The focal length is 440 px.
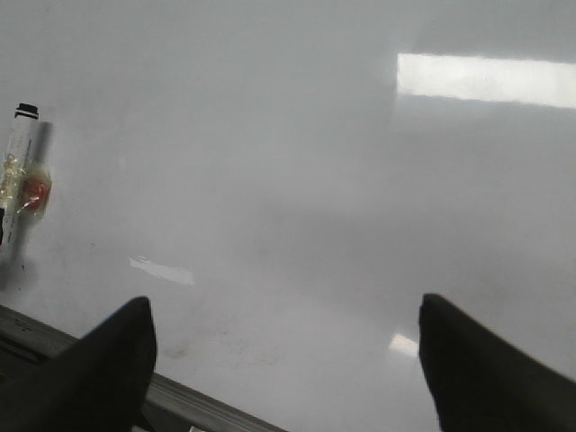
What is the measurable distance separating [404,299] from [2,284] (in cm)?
32.0

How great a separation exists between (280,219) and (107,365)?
0.212 meters

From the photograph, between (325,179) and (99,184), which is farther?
(99,184)

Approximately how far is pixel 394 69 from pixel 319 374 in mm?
197

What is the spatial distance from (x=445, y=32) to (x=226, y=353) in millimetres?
248

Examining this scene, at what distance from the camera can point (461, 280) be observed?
0.257m

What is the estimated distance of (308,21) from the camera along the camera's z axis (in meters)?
0.302

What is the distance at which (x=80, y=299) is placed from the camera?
0.336 m

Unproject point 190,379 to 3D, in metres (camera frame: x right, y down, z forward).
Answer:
(-0.068, 0.116, 0.297)

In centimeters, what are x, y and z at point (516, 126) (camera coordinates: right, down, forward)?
(13.0, -4.6, 25.7)

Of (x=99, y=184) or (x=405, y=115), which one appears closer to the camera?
(x=405, y=115)

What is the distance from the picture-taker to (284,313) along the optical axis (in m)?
0.286

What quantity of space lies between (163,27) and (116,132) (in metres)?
0.088

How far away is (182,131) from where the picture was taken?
32.3 cm

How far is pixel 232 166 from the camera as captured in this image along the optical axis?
0.307 metres

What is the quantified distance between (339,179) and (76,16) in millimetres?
263

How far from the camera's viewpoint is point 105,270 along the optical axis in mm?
332

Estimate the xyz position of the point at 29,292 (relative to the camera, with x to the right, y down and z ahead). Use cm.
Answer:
(-20.8, 6.8, 35.3)

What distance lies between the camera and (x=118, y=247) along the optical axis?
0.330 m

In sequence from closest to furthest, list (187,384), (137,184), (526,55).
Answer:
(526,55), (187,384), (137,184)

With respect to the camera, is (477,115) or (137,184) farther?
(137,184)

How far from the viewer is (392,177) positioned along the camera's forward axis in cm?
27.4

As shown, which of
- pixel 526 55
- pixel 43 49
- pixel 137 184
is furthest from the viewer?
pixel 43 49
